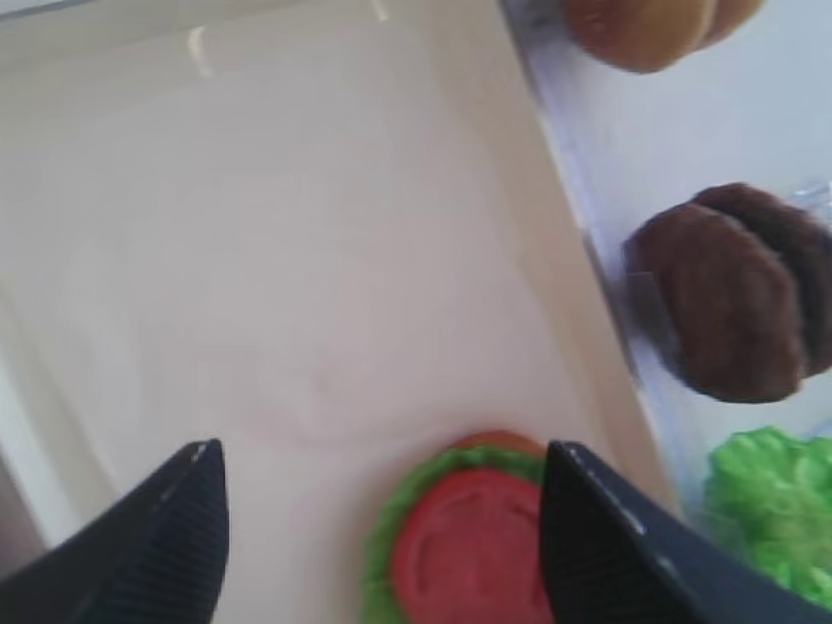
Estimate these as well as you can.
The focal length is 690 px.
**Question:** After a 20 centimeters push forward along its pointing axis, is the end effector still shy of the tomato slice? Write 1 for yes and 0 for no.
**Answer:** 0

**Question:** lateral delta fingertips to the tomato slice
**Answer:** right by 3.4 centimeters

**Question:** What is the vertical displacement of the tomato slice from the gripper axis in the gripper's own frame?
**Answer:** down by 12.3 centimeters

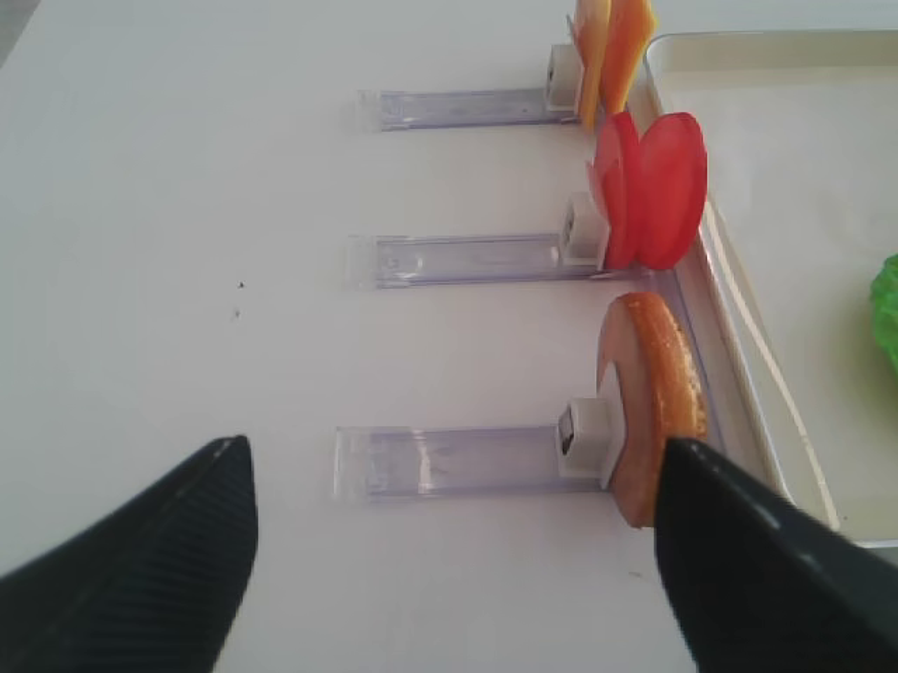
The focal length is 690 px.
**Question:** After a 20 centimeters push forward along its pointing axis, is the end effector still shy of the tomato slice at (671, 147)? Write 1 for yes and 0 for no.
**Answer:** 1

**Question:** lateral delta fingertips to the tomato slice at (671, 147)
**Answer:** right by 11.3 centimeters

**Question:** What is the vertical displacement of the tomato slice at (671, 147) from the gripper axis in the gripper's own frame?
**Answer:** up by 1.8 centimeters

